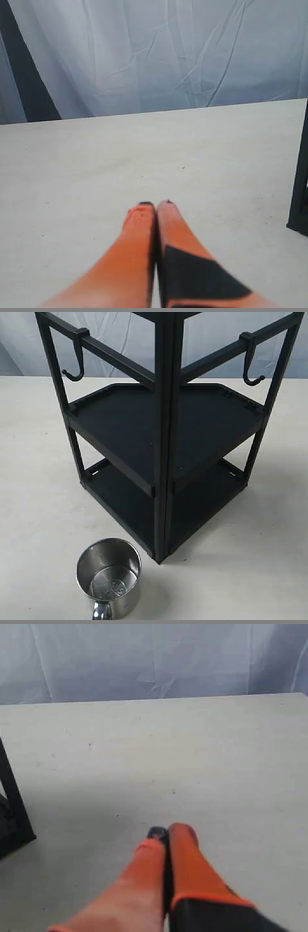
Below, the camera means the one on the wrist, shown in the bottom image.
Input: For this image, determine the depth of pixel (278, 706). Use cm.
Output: 61.4 centimeters
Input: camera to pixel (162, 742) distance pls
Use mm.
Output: 521 millimeters
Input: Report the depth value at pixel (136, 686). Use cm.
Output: 74.1 centimeters
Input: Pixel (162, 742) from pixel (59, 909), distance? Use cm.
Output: 30.1 centimeters
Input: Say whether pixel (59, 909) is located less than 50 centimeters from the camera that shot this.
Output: yes
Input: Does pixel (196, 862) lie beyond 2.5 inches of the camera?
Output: yes
